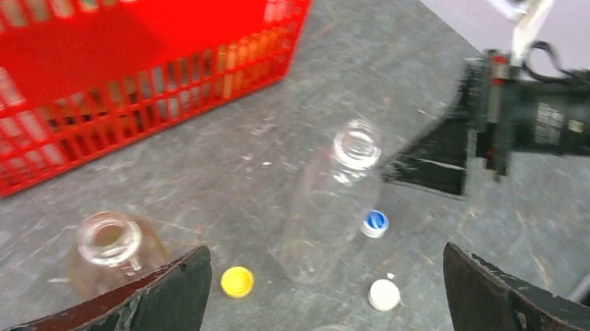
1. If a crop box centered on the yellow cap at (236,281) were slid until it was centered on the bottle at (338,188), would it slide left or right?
right
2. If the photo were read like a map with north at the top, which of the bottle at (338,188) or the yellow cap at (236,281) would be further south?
the yellow cap
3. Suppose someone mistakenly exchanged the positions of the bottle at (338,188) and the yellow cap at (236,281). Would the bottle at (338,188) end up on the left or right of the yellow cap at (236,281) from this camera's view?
left
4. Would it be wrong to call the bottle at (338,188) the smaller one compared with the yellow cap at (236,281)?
yes
